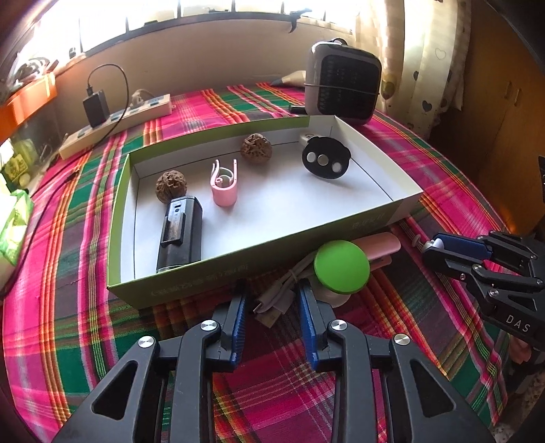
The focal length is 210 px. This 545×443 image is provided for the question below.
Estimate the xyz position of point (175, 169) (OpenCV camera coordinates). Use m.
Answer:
(-0.102, -0.066, 0.198)

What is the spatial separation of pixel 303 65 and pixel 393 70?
277 millimetres

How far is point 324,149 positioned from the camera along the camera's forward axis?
18.8 centimetres

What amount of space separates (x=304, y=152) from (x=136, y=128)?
29.5cm

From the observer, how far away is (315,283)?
0.388 feet

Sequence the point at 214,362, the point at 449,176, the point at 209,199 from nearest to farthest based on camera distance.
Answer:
the point at 214,362
the point at 209,199
the point at 449,176

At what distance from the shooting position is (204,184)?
185mm

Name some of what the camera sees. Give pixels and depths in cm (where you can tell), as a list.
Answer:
- green-rimmed box (115, 238): 10.9 cm
- grey cable (276, 300)

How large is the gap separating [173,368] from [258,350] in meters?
0.055

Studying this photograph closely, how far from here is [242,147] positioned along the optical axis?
19.2 centimetres

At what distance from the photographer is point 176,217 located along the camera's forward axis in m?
0.131

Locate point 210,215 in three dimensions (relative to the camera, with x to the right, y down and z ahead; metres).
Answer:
(-0.049, -0.013, 0.163)

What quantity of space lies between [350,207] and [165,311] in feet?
0.550

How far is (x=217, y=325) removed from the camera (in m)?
0.079

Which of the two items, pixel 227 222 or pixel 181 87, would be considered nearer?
pixel 227 222

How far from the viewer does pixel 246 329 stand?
115mm

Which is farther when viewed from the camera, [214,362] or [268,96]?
[268,96]

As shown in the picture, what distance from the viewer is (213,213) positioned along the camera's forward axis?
164mm
